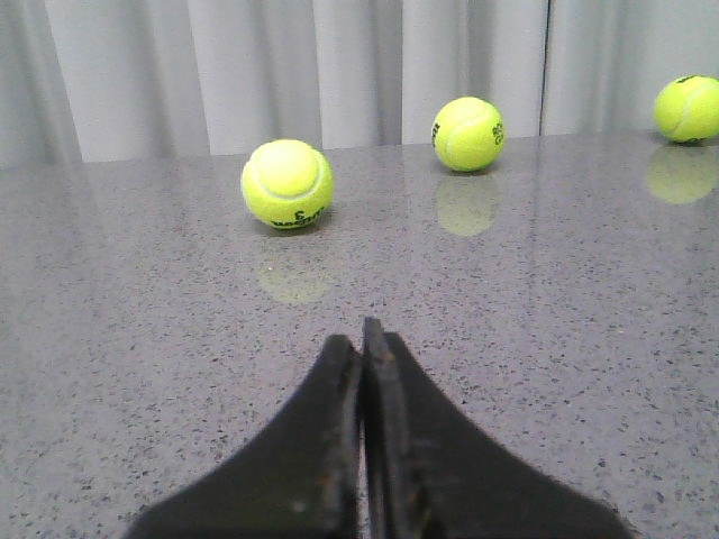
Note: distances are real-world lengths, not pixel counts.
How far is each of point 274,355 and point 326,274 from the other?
8.8 cm

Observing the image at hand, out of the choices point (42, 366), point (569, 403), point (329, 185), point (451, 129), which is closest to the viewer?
point (569, 403)

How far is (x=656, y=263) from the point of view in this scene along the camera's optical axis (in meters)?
0.33

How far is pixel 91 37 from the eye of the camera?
0.62 m

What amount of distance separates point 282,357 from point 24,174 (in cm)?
58.4

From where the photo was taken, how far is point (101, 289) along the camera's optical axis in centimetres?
37.4

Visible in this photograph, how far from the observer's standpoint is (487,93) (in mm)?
642

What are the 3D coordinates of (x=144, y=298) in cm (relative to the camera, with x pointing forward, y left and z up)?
(35.5, 13.9, -3.4)

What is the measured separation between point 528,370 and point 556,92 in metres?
0.46

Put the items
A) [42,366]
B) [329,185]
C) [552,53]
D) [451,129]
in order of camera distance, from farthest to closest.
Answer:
1. [552,53]
2. [451,129]
3. [329,185]
4. [42,366]

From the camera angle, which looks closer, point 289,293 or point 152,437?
point 152,437

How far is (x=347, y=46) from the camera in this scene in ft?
2.00

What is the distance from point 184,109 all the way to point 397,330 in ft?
1.58

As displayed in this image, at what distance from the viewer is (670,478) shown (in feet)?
0.62

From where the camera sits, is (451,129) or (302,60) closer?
(451,129)

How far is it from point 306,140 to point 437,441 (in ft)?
2.04

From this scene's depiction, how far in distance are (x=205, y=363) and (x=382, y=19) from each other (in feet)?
1.50

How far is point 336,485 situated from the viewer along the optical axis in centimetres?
6.2

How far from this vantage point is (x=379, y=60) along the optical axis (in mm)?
624

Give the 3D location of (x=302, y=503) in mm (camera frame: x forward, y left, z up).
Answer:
(58, 6, -27)

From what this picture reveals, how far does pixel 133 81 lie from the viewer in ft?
2.11

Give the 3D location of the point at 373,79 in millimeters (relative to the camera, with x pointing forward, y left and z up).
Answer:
(629, -15, 189)

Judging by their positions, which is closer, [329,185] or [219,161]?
[329,185]
